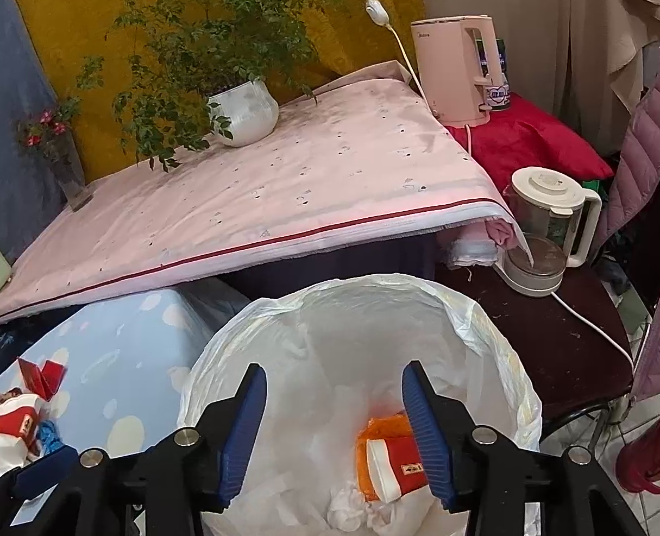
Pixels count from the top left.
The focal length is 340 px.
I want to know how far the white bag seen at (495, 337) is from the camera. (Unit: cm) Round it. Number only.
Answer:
21
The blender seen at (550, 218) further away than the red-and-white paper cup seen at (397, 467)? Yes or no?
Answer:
Yes.
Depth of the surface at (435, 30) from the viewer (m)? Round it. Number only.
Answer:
0.51
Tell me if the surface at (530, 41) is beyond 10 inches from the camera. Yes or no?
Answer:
Yes.
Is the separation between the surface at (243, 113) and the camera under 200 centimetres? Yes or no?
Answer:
Yes.
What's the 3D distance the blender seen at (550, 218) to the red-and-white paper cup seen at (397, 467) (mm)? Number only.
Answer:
440
